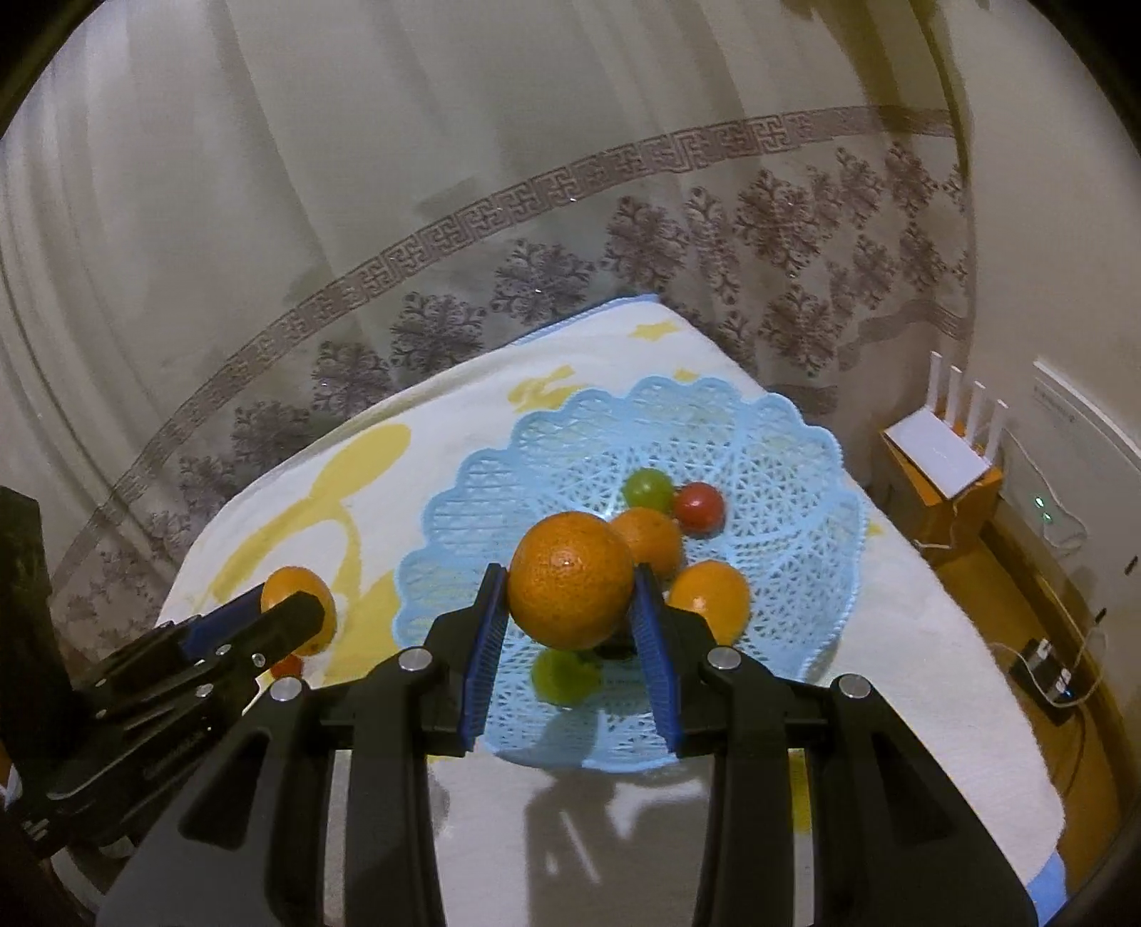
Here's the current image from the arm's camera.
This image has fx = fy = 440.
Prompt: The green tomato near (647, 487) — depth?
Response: 23.2 cm.

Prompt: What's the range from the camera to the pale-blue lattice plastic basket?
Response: 18.6 cm.

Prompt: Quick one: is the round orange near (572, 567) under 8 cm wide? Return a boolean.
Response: True

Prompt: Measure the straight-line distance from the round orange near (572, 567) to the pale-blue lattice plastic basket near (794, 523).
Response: 13.0 cm.

